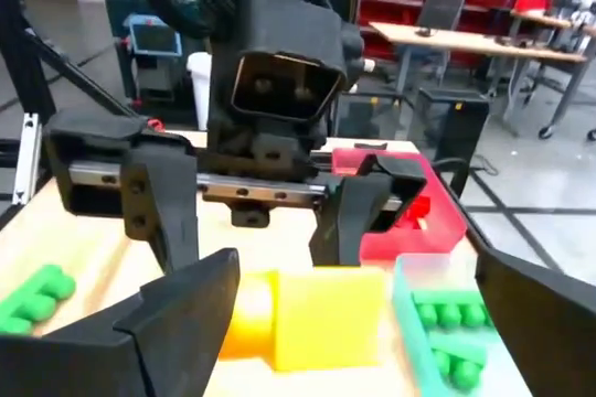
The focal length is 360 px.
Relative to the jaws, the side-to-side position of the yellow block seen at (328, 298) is 0.4 inches to the left.
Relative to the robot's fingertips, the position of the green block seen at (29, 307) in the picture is lower.
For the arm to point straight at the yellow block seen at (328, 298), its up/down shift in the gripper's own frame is 0.6 inches down.
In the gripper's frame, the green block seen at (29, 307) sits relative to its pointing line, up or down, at 7.4 inches down.
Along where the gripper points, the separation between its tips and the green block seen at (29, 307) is 8.7 inches.
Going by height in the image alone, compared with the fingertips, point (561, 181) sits higher.
